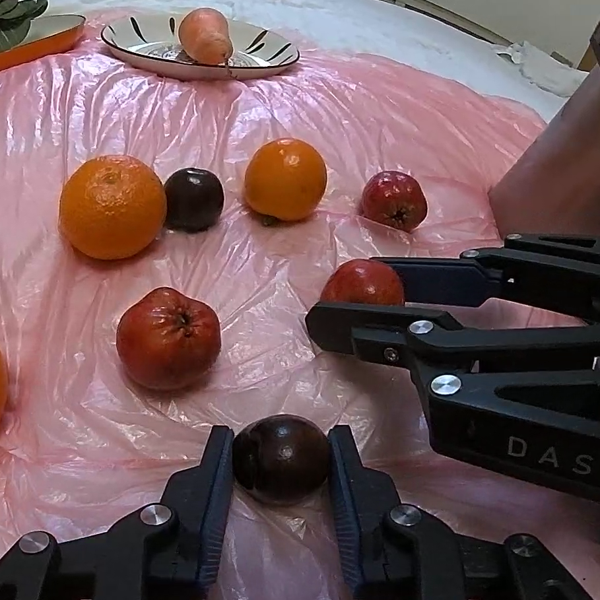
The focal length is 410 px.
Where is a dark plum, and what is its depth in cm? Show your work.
Pixel: (281, 466)
Edge pixels: (232, 460), (329, 460)
Apparent size = 329 - 232 = 97 px
Actual size ≈ 2.6 cm
Distance from the camera = focal length × actual size / apparent size = 410 × 2.6 / 97 = 11.0 cm
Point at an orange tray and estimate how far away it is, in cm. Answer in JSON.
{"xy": [10, 57], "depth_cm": 22.2}
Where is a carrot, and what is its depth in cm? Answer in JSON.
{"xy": [204, 35], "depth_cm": 25.2}
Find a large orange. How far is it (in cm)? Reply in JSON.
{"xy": [111, 207], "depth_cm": 13.8}
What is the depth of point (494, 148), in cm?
31.9
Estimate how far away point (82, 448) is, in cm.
10.3
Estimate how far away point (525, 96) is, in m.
0.617
